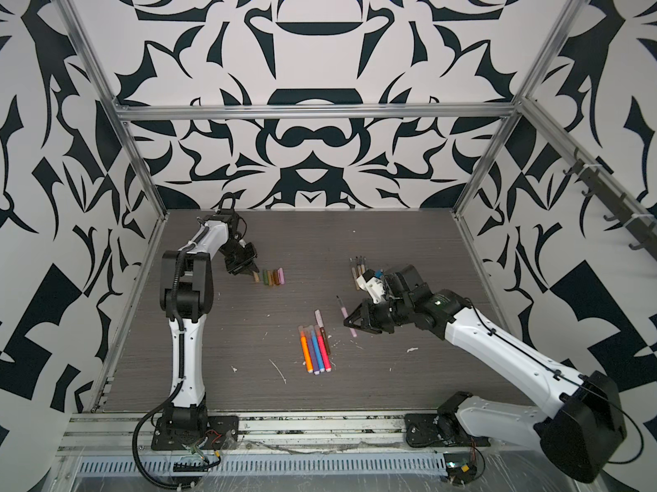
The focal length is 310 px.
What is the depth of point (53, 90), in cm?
72.9
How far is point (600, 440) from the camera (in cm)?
40.2
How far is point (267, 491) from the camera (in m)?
0.680
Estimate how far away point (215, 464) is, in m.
0.710
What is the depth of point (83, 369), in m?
0.813
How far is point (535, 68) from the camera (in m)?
0.854
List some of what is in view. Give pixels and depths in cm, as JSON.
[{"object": "white slotted cable duct", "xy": [393, 464], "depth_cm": 71.3}, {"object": "grey hook rack", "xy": [652, 240], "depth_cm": 55.8}, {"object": "aluminium frame crossbar", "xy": [257, 111], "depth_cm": 97.2}]
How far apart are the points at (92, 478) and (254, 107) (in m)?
1.028
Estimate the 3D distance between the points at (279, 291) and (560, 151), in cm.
83.6
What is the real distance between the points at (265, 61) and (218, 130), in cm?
26.7
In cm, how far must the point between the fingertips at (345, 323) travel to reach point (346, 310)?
3.1
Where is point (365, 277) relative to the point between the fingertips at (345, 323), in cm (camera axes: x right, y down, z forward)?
4.6, -11.6, -1.2
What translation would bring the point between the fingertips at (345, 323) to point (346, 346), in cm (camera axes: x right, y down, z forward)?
2.2, 9.7, 12.3
